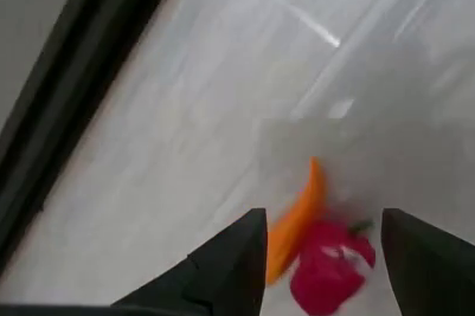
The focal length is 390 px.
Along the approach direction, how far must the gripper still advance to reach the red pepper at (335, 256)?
14 millimeters
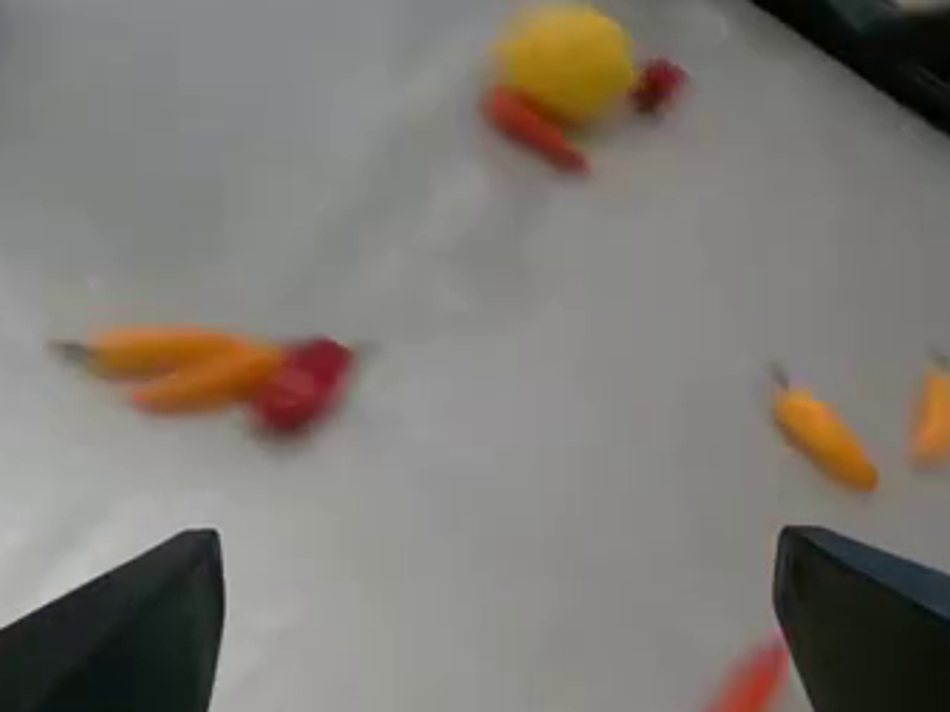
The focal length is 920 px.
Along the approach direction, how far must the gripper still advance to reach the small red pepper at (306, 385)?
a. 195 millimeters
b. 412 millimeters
a. 195 millimeters
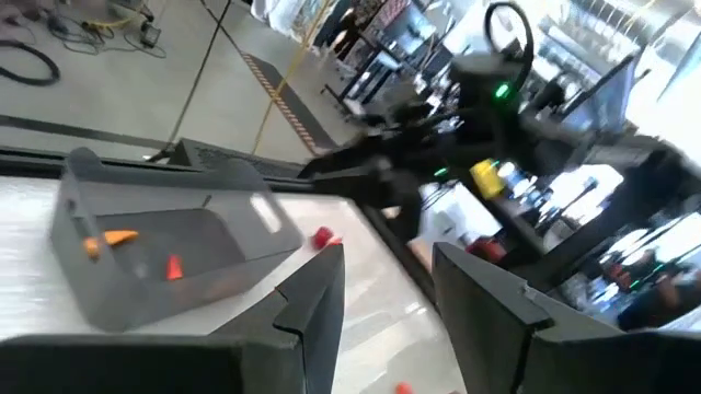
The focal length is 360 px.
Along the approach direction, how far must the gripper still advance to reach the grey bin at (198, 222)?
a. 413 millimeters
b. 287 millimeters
b. 287 millimeters
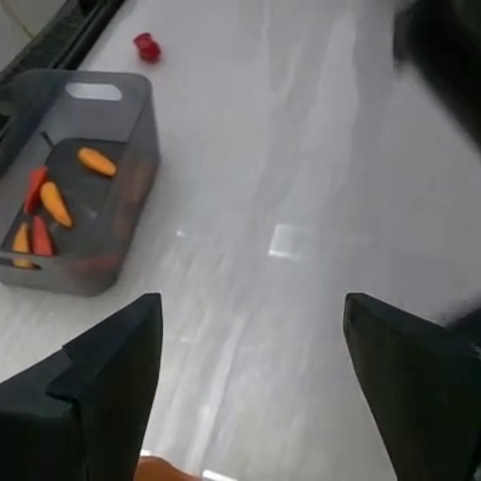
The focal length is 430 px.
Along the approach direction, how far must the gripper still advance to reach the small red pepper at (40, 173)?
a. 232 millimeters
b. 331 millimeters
b. 331 millimeters
